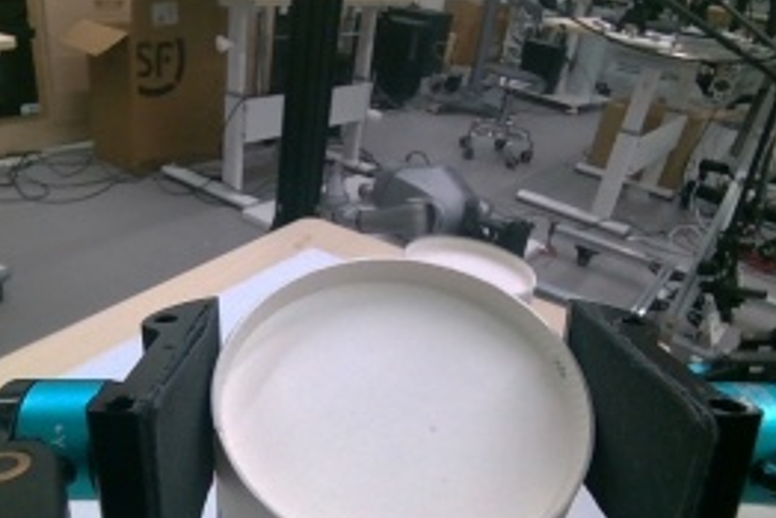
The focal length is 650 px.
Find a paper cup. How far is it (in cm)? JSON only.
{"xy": [401, 412], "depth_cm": 9.0}
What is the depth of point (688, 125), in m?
3.15
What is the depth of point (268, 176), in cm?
264.5
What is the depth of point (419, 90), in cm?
413.0
